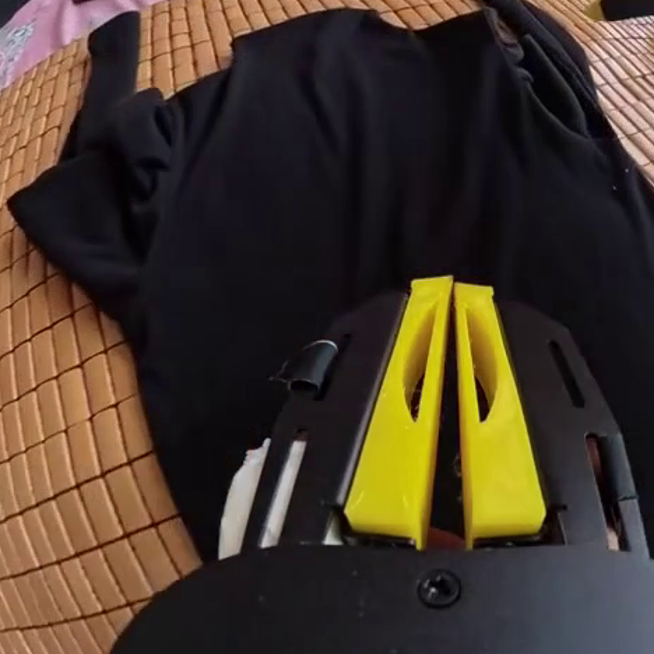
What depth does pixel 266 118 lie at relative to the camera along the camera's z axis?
32.5 centimetres

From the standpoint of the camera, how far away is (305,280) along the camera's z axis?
273 mm

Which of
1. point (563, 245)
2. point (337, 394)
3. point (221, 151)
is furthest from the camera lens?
point (221, 151)

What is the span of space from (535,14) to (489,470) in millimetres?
552

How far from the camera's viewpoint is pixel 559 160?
0.280 metres

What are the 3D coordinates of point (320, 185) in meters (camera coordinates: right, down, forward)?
(-0.008, -0.110, 0.300)

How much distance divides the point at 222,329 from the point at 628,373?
0.922 feet

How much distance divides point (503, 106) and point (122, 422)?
0.402 meters

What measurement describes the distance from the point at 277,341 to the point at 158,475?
0.119 m

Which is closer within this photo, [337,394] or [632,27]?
[337,394]

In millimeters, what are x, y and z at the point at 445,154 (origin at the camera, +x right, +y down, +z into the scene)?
(93, -144, 297)

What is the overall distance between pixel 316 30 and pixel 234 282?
0.304m

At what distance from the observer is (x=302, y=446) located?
79 mm

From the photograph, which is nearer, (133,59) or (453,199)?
(453,199)

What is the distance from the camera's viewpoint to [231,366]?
10.16 inches

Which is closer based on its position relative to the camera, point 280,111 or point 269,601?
point 269,601

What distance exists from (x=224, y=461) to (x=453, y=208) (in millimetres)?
236

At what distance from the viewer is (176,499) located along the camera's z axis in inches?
9.34

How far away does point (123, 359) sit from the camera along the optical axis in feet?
0.900

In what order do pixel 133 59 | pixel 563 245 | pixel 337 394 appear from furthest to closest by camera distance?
pixel 133 59 > pixel 563 245 > pixel 337 394

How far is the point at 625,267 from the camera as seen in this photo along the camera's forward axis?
239mm

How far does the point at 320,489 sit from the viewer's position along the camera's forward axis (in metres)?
0.070

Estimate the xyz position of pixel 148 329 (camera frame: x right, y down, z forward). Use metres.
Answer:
(-0.126, 0.004, 0.271)
